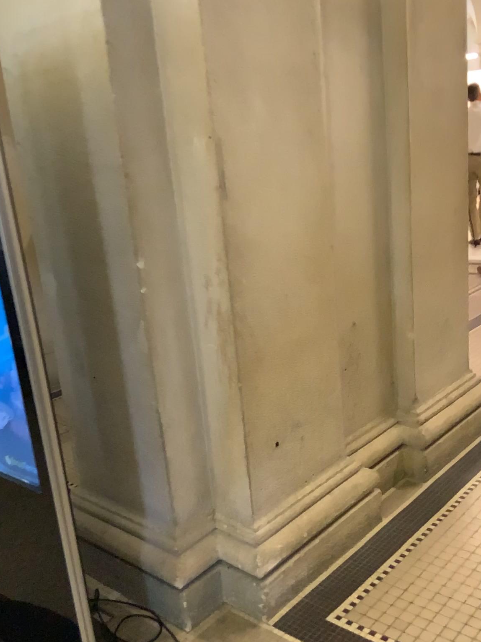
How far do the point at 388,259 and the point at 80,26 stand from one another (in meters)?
1.53

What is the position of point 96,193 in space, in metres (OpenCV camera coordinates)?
(-0.42, -0.37, 1.92)

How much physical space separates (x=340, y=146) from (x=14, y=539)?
2027mm

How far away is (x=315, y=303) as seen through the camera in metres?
2.28

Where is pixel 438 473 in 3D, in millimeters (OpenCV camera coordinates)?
(848, 652, 2841)

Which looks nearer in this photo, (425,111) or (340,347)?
(340,347)

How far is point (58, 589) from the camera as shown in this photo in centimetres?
233

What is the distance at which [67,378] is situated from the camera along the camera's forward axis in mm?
2307

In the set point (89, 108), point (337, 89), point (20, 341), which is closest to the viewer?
point (20, 341)

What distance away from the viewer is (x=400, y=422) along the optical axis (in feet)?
9.35

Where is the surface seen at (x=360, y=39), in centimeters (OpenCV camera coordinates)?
(44, -104, 251)

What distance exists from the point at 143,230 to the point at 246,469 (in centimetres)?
80

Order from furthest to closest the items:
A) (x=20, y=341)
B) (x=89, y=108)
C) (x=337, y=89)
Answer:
(x=337, y=89)
(x=89, y=108)
(x=20, y=341)

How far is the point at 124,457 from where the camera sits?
7.18 ft

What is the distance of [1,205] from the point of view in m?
1.45

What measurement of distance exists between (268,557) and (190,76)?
4.75 ft

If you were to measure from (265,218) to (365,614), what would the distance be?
127 centimetres

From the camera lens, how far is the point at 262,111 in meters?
1.98

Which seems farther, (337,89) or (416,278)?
(416,278)

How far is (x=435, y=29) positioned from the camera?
2.73 metres

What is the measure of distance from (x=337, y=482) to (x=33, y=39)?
1760 millimetres

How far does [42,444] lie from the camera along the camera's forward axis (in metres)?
1.58

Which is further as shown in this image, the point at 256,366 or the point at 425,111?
the point at 425,111
